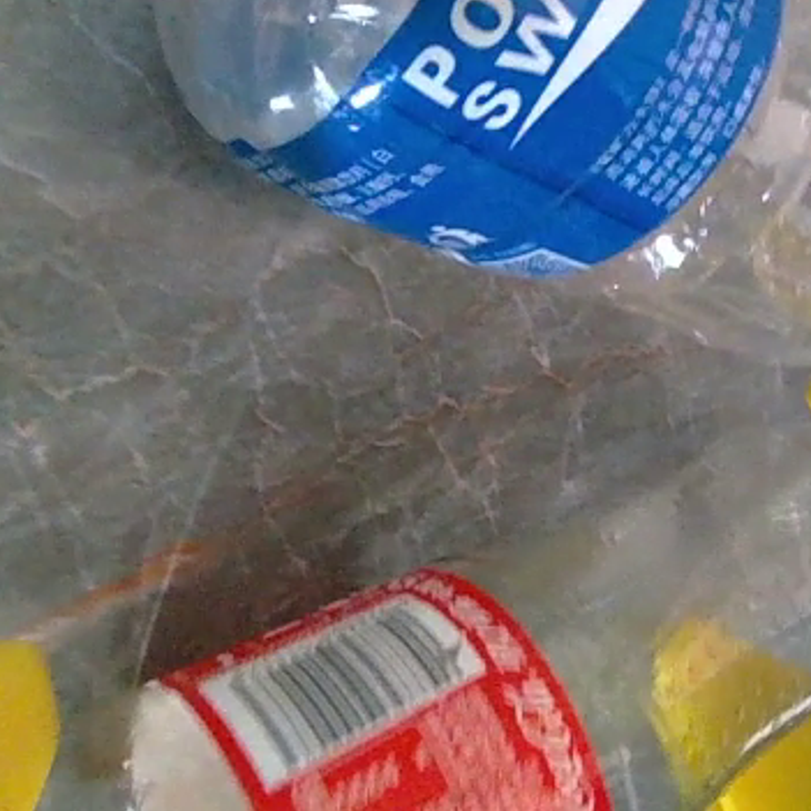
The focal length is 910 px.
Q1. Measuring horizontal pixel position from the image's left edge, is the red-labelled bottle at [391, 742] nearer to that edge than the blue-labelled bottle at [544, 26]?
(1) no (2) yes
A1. 2

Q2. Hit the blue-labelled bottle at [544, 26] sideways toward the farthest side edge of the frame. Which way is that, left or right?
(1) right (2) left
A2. 2

